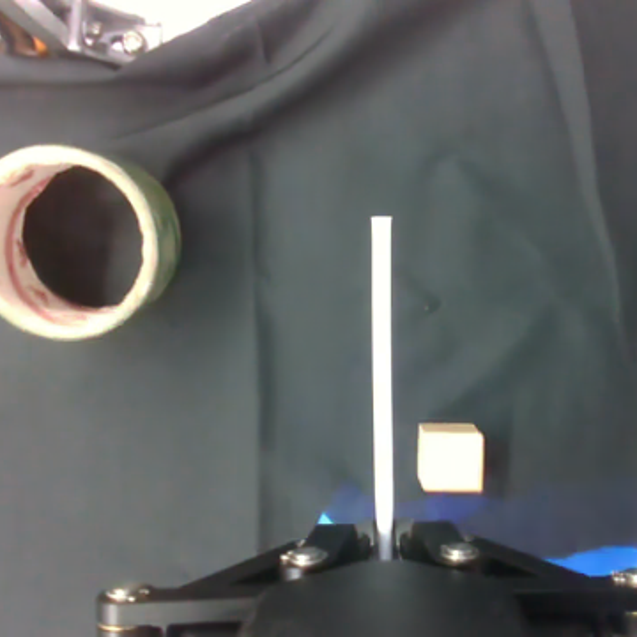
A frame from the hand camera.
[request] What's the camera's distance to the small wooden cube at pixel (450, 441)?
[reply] The camera is 42.1 cm from the small wooden cube at pixel (450, 441).
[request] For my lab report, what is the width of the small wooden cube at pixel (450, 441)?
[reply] Somewhere near 3.4 cm.
